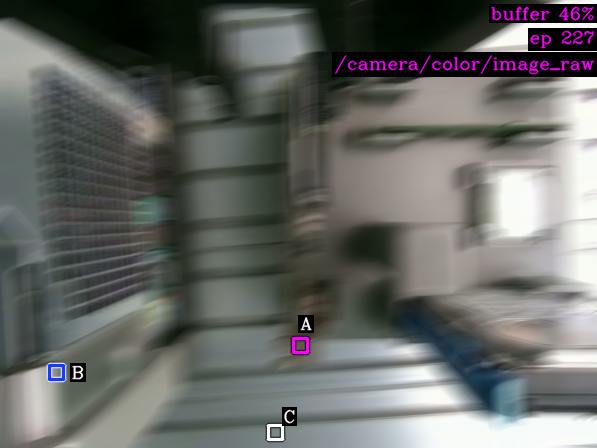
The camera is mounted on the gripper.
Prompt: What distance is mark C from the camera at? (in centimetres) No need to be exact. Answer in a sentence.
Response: I'd estimate 29 centimetres.

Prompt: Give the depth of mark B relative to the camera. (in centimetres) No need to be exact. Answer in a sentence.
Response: The depth is 14 centimetres.

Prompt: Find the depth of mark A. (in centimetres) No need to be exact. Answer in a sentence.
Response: I'd estimate 17 centimetres.

